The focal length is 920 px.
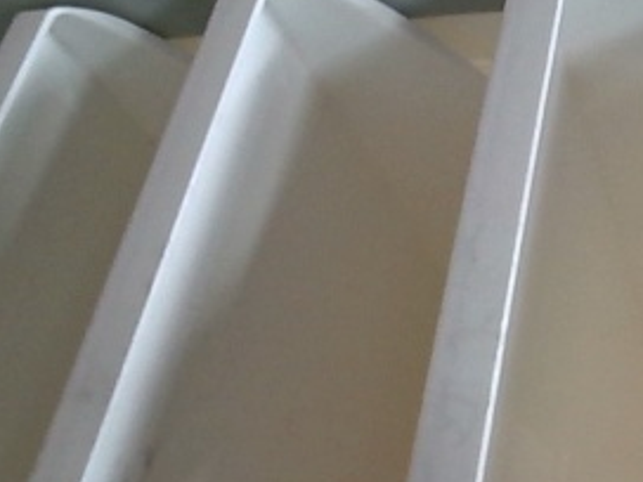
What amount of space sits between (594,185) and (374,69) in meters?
0.059

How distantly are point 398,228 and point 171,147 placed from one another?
0.222 feet

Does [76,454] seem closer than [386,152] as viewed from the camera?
Yes

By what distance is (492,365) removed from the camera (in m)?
0.145

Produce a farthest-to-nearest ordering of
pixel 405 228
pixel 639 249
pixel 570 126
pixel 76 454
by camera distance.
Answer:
1. pixel 405 228
2. pixel 639 249
3. pixel 570 126
4. pixel 76 454

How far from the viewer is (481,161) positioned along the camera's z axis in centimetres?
16.7

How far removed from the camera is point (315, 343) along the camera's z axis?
21.2cm

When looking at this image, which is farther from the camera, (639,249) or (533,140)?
(639,249)

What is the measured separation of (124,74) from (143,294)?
0.323ft

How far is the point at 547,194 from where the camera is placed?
0.183 meters

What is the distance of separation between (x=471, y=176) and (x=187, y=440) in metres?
0.076

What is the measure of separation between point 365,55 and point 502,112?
60 millimetres

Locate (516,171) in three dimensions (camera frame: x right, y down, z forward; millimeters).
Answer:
(35, -13, 164)

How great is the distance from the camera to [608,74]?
0.195 metres

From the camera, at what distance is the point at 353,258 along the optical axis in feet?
0.742

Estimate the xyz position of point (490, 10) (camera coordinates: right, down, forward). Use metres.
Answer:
(0.039, -0.053, 0.213)

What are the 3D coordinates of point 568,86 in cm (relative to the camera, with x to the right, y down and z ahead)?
(5.2, -3.3, 19.3)

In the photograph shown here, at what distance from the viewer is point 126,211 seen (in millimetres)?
249

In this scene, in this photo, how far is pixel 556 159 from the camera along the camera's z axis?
18.5cm

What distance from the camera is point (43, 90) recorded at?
25.0cm

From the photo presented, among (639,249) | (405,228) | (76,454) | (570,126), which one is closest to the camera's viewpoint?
(76,454)

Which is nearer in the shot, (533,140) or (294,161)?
(533,140)

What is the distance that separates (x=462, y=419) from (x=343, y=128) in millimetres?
107
